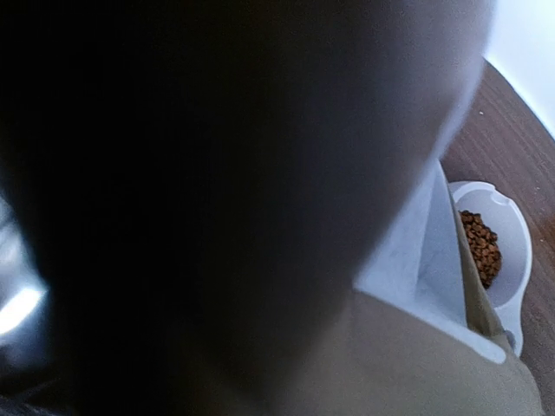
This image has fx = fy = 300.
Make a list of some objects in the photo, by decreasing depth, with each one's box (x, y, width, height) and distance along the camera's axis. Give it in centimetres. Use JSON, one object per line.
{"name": "white pet food bowl", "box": [449, 182, 83, 173], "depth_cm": 26.8}
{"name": "brown kibble", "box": [460, 211, 42, 78], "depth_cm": 26.3}

